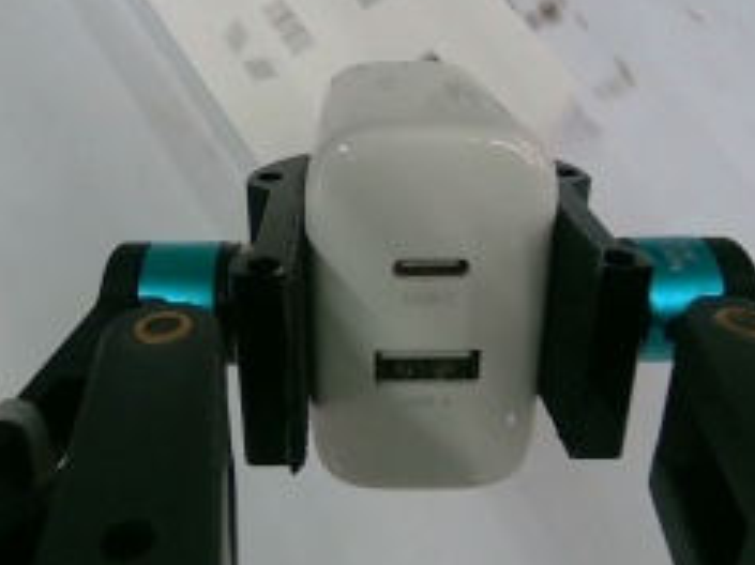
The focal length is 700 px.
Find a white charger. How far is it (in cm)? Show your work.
Position in the image: (432, 178)
Endpoints: (313, 274), (544, 274)
Span in pixels = 544 − 313 = 231 px
Real span ≈ 3.1 cm
Distance = focal length × real span / span in pixels = 700 × 3.1 / 231 = 9.4 cm
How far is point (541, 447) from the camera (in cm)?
19.6
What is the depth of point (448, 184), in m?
0.09
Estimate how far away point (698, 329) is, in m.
0.07
